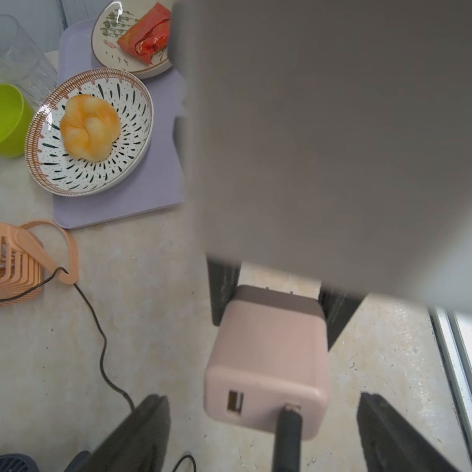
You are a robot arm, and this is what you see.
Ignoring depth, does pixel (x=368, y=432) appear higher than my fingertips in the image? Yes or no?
No
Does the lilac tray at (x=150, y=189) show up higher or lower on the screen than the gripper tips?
Higher
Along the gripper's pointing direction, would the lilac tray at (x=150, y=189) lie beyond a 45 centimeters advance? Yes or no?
No
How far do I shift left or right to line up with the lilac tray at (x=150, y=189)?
151 millimeters left
